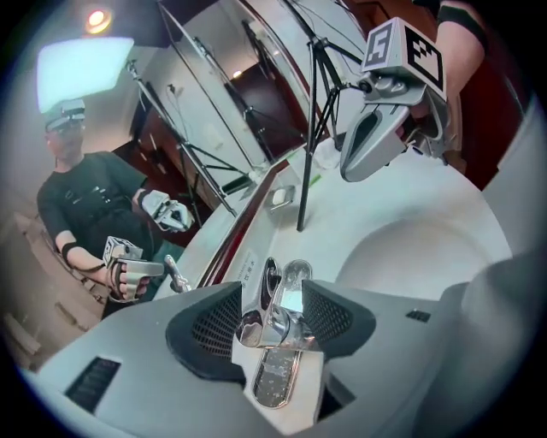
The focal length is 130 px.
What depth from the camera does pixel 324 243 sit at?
0.278 metres

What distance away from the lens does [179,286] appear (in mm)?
230

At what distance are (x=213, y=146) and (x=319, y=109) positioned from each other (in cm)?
67.3

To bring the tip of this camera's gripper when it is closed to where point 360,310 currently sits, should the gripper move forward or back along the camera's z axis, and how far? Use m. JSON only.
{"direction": "back", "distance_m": 0.061}

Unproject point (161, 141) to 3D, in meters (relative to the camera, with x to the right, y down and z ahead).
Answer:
(-1.237, -0.855, 1.062)

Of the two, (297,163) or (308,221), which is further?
(297,163)

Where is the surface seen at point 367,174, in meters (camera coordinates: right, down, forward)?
(0.106, -0.046, 0.118)

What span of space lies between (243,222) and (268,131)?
2.061ft

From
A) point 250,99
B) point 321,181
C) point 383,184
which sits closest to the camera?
point 383,184

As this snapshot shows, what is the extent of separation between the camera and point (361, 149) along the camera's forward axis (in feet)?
0.373

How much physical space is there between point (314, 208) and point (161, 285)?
2.620 feet

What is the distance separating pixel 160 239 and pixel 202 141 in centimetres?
66.8

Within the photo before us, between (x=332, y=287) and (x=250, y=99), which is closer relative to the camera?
(x=332, y=287)

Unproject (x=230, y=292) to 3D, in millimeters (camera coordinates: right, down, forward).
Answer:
(-27, 49, 74)

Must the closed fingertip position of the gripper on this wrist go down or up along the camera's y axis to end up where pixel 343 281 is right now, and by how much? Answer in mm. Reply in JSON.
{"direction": "down", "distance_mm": 61}

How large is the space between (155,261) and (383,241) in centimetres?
87.2

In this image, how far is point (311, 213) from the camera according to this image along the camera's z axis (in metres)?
0.375

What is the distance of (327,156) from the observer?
0.530 metres

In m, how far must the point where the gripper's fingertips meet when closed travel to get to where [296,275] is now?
0.162

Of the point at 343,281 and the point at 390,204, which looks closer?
the point at 343,281

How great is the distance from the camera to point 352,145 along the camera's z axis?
5.27 inches

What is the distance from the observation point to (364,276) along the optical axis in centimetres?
18.5

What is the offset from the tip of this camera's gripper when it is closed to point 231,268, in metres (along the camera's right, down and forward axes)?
(-0.084, 0.042, 0.116)

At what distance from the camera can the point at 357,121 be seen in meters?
0.126

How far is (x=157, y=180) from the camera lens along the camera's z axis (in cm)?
112.5

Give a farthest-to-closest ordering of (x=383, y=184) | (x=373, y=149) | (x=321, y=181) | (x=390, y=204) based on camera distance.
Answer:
(x=321, y=181)
(x=383, y=184)
(x=390, y=204)
(x=373, y=149)

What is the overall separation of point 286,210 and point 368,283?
327 millimetres
